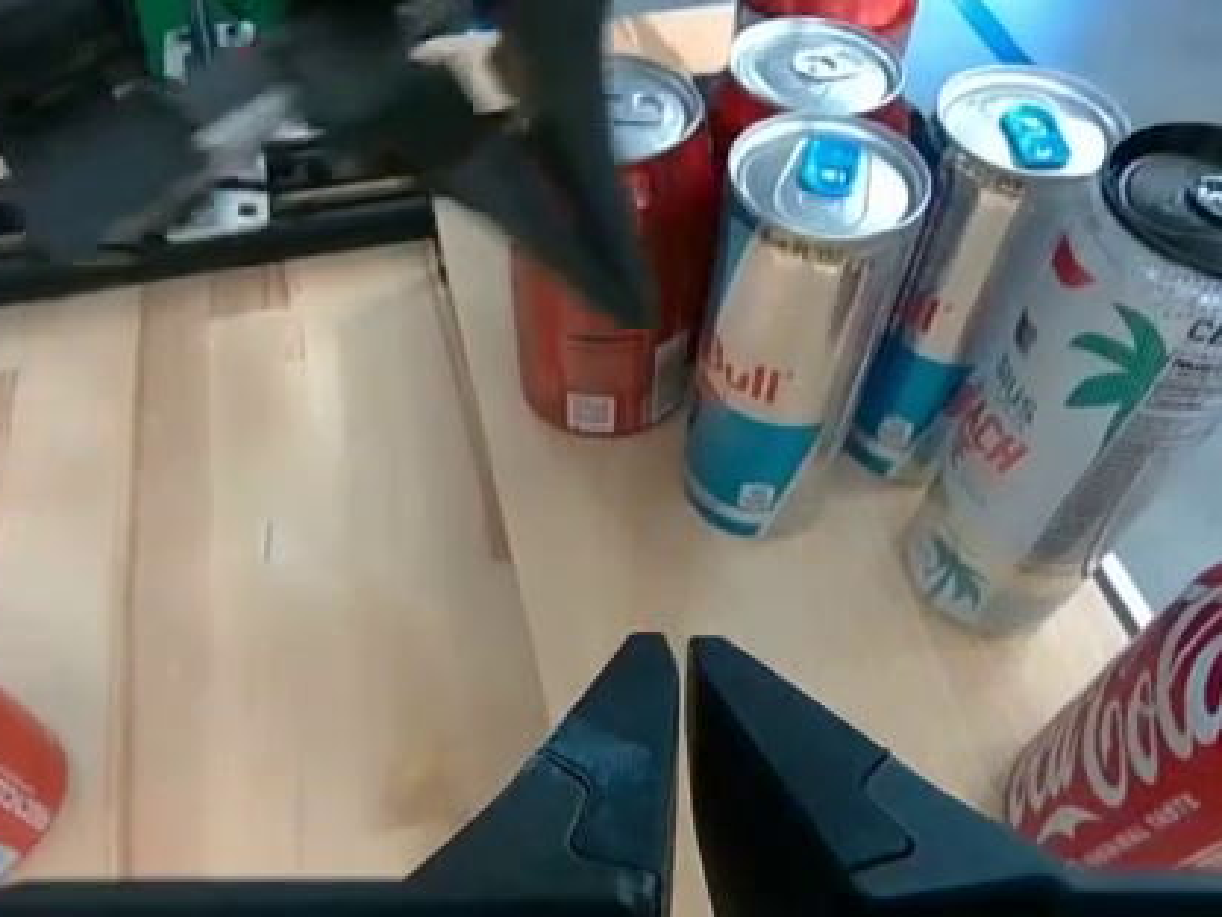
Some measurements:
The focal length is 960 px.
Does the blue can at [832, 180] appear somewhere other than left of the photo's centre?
yes
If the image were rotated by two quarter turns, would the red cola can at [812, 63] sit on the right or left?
left
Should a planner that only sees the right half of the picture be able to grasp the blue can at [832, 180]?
yes
